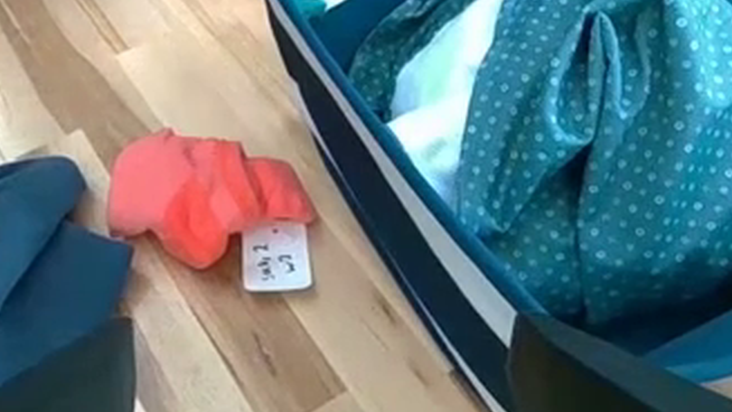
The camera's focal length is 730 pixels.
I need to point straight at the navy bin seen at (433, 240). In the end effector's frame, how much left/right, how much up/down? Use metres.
The sideways and vertical offset from the gripper's axis to the navy bin seen at (433, 240) is 0.052 metres to the right and 0.047 metres down.
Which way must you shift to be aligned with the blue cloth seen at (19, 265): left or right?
Easy: left.
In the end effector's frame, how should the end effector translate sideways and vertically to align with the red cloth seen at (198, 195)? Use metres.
Aligning the claw with the red cloth seen at (198, 195) in the end effector's frame takes 0.045 metres to the left and 0.064 metres down.
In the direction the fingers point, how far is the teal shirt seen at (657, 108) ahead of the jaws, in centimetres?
I'd say 19.4 centimetres.
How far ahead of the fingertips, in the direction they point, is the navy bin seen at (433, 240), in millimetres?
Roughly 155 millimetres ahead of the tips.
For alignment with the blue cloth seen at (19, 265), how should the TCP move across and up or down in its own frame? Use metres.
It's 0.134 metres to the left and 0.094 metres down in the gripper's frame.
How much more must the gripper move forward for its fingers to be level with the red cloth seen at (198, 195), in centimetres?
That'd be 25.6 centimetres.
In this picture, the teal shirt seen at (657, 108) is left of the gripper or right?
My answer: right.
